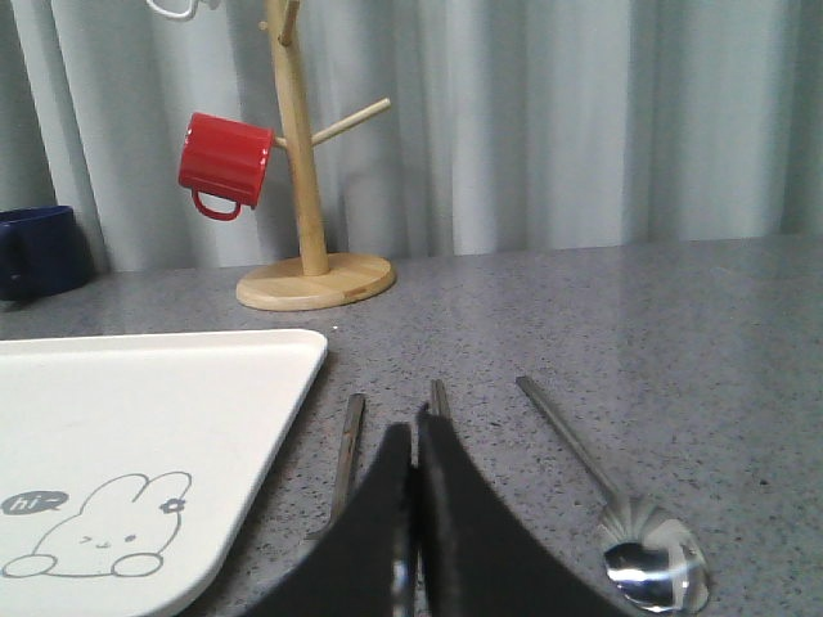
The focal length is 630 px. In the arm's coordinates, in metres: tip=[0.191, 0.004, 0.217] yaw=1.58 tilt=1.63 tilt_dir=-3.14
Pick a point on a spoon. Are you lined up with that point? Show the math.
Spoon: pixel (643, 558)
Spot straight below the gripper: below the picture
Error right in the picture ≈ 0.074 m
Error up in the picture ≈ 0.095 m
Picture right, in the arm's axes = (cos(yaw), sin(yaw)) = (cos(1.58), sin(1.58)) = (-0.009, 1.000)
Picture up, in the arm's axes = (-sin(yaw), cos(yaw)) = (-1.000, -0.009)
Move = error right × picture right + error up × picture up = 0.074 × (-0.009, 1.000) + 0.095 × (-1.000, -0.009) = (-0.096, 0.073) m
New position = tip + move = (0.191, 0.004) + (-0.096, 0.073) = (0.095, 0.077) m
Length of the move = √((-0.096)² + 0.073²) = 0.121 m
Lined up (within 0.02 m)? 0.121 ≥ 0.02, so no
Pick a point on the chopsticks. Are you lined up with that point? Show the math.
Chopsticks: pixel (349, 437)
Spot straight below the gripper: below the picture
Error right in the picture ≈ -0.046 m
Error up in the picture ≈ 0.199 m
Picture right, in the arm's axes = (cos(yaw), sin(yaw)) = (cos(1.58), sin(1.58)) = (-0.009, 1.000)
Picture up, in the arm's axes = (-sin(yaw), cos(yaw)) = (-1.000, -0.009)
Move = error right × picture right + error up × picture up = -0.046 × (-0.009, 1.000) + 0.199 × (-1.000, -0.009) = (-0.199, -0.048) m
New position = tip + move = (0.191, 0.004) + (-0.199, -0.048) = (-0.008, -0.044) m
Length of the move = √((-0.199)² + (-0.048)²) = 0.205 m
Lined up (within 0.02 m)? 0.205 ≥ 0.02, so no
